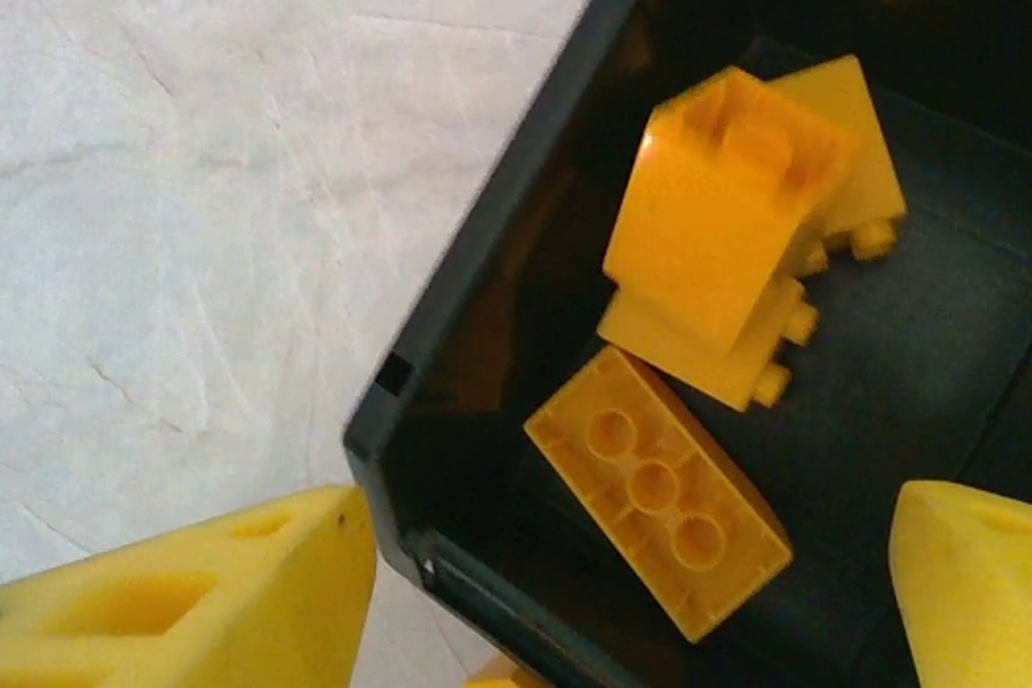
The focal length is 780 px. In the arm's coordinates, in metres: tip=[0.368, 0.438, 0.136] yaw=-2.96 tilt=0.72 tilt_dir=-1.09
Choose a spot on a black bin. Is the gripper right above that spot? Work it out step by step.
Black bin: at (515, 223)
Spot straight below the gripper: (731, 466)
Offset right in the image ~ -0.032 m
Offset up in the image ~ 0.049 m
Image right, in the arm's axes = (cos(yaw), sin(yaw)) = (cos(-2.96), sin(-2.96)) = (-0.984, -0.181)
Image up, in the arm's axes = (-sin(yaw), cos(yaw)) = (0.181, -0.984)
Move = offset right * image right + offset up * image up = -0.032 * (-0.984, -0.181) + 0.049 * (0.181, -0.984) = (0.040, -0.042) m
Goal = tip + move = (0.368, 0.438) + (0.040, -0.042) = (0.408, 0.396) m
Length of the move = sqrt(0.040**2 + (-0.042)**2) = 0.058 m
Lined up (within 0.02 m)? 0.058 >= 0.02, so no
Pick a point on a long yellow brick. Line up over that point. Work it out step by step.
Long yellow brick: at (658, 491)
Spot straight below the gripper: (731, 466)
Offset right in the image ~ -0.017 m
Offset up in the image ~ -0.005 m
Image right, in the arm's axes = (cos(yaw), sin(yaw)) = (cos(-2.96), sin(-2.96)) = (-0.984, -0.181)
Image up, in the arm's axes = (-sin(yaw), cos(yaw)) = (0.181, -0.984)
Move = offset right * image right + offset up * image up = -0.017 * (-0.984, -0.181) + (-0.005) * (0.181, -0.984) = (0.016, 0.008) m
Goal = tip + move = (0.368, 0.438) + (0.016, 0.008) = (0.384, 0.446) m
Length of the move = sqrt(0.016**2 + 0.008**2) = 0.018 m
Already lined up (within 0.02 m)? 0.018 < 0.02, so yes
